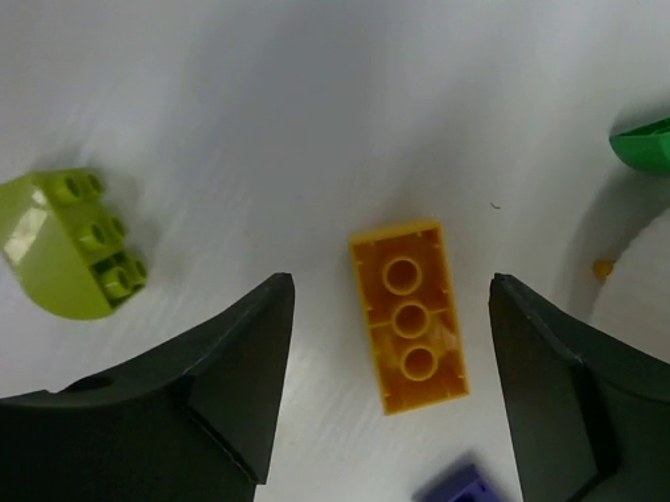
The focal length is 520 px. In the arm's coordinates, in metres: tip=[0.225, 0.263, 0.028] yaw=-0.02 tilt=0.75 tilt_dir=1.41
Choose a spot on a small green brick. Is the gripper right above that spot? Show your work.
Small green brick: at (48, 222)
Spot straight below the gripper: (379, 270)
Error right in the picture: about -0.097 m
Error up in the picture: about 0.020 m
Picture right, in the arm's axes = (cos(yaw), sin(yaw)) = (cos(-0.02), sin(-0.02)) = (1.000, -0.020)
Picture up, in the arm's axes = (-sin(yaw), cos(yaw)) = (0.020, 1.000)
Move = error right * picture right + error up * picture up = -0.097 * (1.000, -0.020) + 0.020 * (0.020, 1.000) = (-0.097, 0.022) m
Goal = tip + move = (0.225, 0.263) + (-0.097, 0.022) = (0.128, 0.285) m
Length of the move = sqrt((-0.097)^2 + 0.022^2) = 0.099 m
Lined up (within 0.02 m)? 0.099 >= 0.02, so no
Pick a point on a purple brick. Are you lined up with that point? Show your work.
Purple brick: at (464, 501)
Spot straight below the gripper: (379, 270)
Error right in the picture: about 0.035 m
Error up in the picture: about -0.098 m
Picture right, in the arm's axes = (cos(yaw), sin(yaw)) = (cos(-0.02), sin(-0.02)) = (1.000, -0.020)
Picture up, in the arm's axes = (-sin(yaw), cos(yaw)) = (0.020, 1.000)
Move = error right * picture right + error up * picture up = 0.035 * (1.000, -0.020) + (-0.098) * (0.020, 1.000) = (0.033, -0.099) m
Goal = tip + move = (0.225, 0.263) + (0.033, -0.099) = (0.258, 0.164) m
Length of the move = sqrt(0.033^2 + (-0.099)^2) = 0.104 m
Lined up (within 0.02 m)? 0.104 >= 0.02, so no
